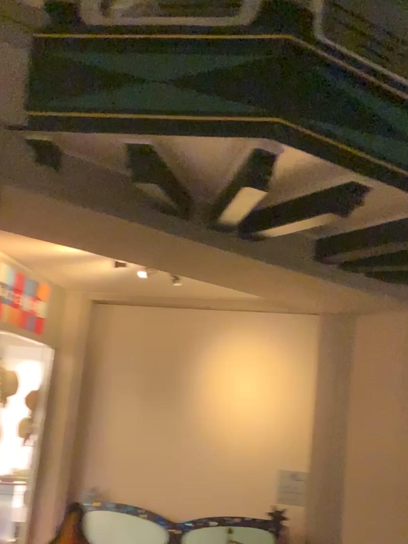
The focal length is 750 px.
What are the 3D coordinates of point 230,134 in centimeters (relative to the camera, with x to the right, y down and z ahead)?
(11, -58, 325)

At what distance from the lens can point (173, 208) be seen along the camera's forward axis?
12.8ft

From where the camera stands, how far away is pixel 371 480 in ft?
16.0

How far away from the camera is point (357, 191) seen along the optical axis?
3.63 meters

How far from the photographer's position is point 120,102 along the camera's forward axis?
335 centimetres

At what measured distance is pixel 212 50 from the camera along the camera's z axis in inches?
132

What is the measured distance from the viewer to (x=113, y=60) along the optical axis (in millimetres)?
3421

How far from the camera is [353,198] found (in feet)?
12.1

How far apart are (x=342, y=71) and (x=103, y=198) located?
1272 millimetres

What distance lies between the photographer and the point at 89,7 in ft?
11.9

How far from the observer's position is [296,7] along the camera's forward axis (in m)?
3.36

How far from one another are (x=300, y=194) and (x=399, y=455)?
6.98ft

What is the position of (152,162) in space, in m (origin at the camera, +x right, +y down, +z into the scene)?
(-0.25, -0.53, 3.69)

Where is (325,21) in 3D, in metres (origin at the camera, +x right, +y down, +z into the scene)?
(0.55, -1.14, 3.49)
